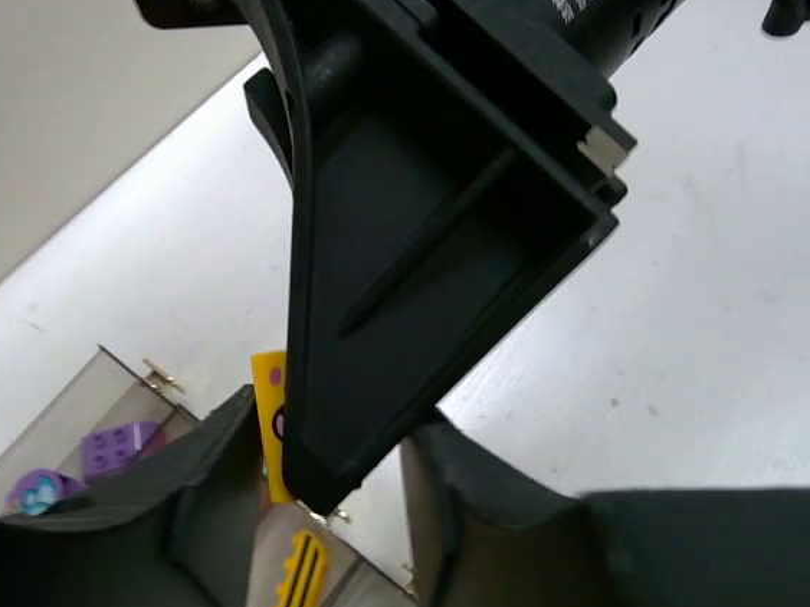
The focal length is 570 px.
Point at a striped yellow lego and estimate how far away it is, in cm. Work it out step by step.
Location: (307, 566)
Edge pixels: (286, 579), (321, 590)
Size in pixels = √((321 - 286)² + (590 - 579)²) = 37 px
Physical size ≈ 2.4 cm
Distance from the camera = focal length · physical size / size in pixels = 570 · 2.4 / 37 = 37.0 cm
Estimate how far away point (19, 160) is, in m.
0.468
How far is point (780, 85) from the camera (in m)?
0.527
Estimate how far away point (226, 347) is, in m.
0.468
